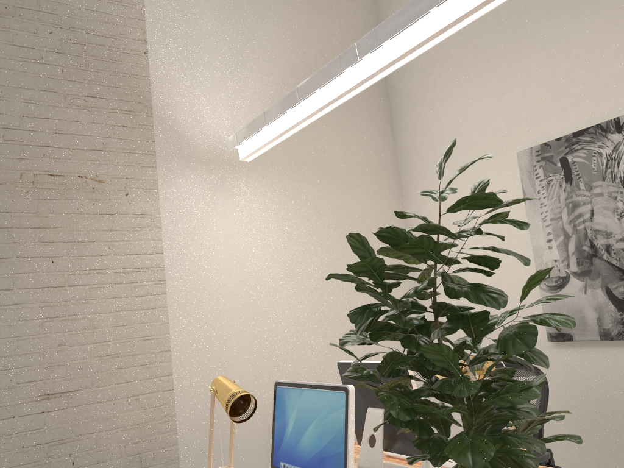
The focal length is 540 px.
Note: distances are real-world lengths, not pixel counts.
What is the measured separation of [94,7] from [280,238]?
5.78ft

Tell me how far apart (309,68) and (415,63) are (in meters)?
0.84

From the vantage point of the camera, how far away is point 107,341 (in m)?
2.86

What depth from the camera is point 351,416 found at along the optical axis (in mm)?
1725

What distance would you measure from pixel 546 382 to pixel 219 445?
1.81m

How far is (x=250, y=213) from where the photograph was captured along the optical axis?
3.49 m

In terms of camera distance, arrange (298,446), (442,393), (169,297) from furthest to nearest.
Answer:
(169,297) → (298,446) → (442,393)

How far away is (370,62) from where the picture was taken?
219 centimetres

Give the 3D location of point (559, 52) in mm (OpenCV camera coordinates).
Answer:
(1470, -1129, 3206)

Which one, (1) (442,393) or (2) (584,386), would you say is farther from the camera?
(2) (584,386)

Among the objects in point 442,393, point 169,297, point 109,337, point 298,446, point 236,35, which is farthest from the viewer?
point 236,35

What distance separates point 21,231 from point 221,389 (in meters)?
1.36

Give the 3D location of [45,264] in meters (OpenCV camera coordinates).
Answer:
(-1.36, 0.11, 2.75)

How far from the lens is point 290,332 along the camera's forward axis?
3.50 metres

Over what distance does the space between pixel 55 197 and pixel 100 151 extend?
36 centimetres

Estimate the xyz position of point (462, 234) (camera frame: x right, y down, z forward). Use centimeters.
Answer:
(31, -2, 109)

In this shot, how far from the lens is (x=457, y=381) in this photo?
40.2 inches

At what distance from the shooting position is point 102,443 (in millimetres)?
2761

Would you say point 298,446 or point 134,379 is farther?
point 134,379

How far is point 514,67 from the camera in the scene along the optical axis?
3458mm

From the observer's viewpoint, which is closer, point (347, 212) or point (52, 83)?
point (52, 83)

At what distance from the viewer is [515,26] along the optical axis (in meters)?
3.44

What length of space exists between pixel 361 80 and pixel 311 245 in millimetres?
1641
